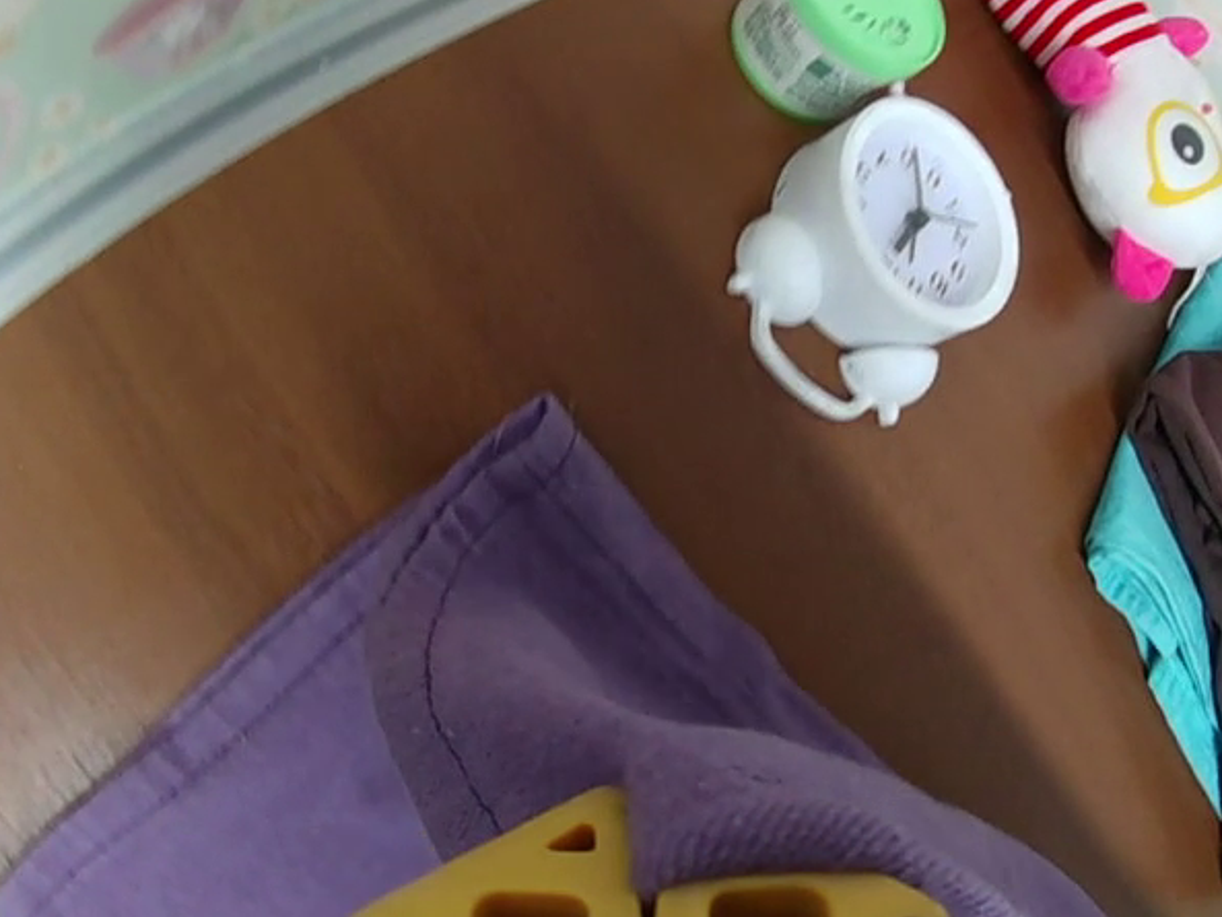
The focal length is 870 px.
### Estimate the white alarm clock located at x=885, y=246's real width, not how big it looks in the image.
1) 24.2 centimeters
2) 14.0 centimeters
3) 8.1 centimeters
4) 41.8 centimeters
3) 8.1 centimeters

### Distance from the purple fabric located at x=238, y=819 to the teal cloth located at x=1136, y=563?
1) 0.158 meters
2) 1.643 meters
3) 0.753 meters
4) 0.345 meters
4) 0.345 meters

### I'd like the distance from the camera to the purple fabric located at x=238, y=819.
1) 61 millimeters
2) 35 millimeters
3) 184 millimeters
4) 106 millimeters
3) 184 millimeters

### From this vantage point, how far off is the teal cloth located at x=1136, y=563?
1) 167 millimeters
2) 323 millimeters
2) 323 millimeters

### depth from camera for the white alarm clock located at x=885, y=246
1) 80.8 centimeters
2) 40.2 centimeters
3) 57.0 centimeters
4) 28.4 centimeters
4) 28.4 centimeters

